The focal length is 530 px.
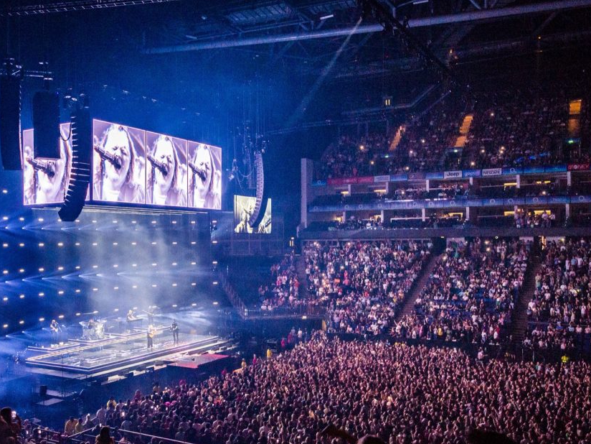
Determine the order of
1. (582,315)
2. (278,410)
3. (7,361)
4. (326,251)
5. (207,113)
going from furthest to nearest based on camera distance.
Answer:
(326,251)
(207,113)
(582,315)
(7,361)
(278,410)

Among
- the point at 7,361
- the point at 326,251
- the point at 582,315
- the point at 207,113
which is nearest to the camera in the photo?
the point at 7,361

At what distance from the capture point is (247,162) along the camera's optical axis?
2690 centimetres

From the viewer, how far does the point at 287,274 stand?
101ft

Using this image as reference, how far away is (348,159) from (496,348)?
18.8 m

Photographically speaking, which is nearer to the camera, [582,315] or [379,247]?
[582,315]

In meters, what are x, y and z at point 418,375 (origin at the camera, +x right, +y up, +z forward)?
(3.41, -4.26, 14.72)

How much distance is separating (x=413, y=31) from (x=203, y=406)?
787 inches

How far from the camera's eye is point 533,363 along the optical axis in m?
17.8

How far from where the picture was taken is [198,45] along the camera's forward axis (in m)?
20.2

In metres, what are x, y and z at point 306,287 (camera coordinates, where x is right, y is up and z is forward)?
(0.62, -3.73, 30.27)

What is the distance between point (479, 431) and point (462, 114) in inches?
1422

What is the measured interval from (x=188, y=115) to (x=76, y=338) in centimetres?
1161

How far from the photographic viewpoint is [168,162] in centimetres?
2092

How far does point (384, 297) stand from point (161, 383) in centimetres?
1264

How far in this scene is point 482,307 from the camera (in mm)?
23483

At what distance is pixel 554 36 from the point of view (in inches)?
1137

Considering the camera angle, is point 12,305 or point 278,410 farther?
point 12,305

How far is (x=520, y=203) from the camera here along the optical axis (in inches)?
1228

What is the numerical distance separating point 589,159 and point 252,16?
2056 centimetres

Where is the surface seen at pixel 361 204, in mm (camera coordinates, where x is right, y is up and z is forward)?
(4278, 1120, 34589)

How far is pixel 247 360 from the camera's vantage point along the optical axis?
71.2 ft

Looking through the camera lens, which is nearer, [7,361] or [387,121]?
[7,361]
